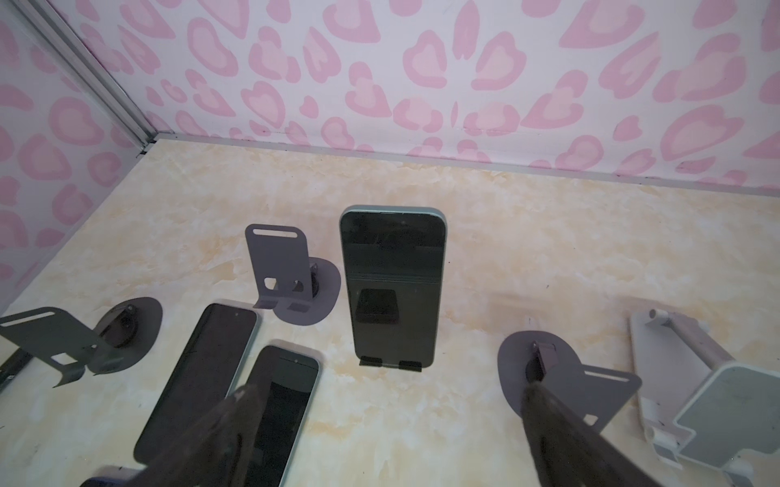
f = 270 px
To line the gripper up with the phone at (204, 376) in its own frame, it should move 18.9 centimetres left and 15.6 centimetres down.
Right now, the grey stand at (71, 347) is 34.9 centimetres from the gripper tips.
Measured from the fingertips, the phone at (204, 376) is 28.0 centimetres away.
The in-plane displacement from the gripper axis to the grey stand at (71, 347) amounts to 30.2 centimetres left and 11.3 centimetres down.
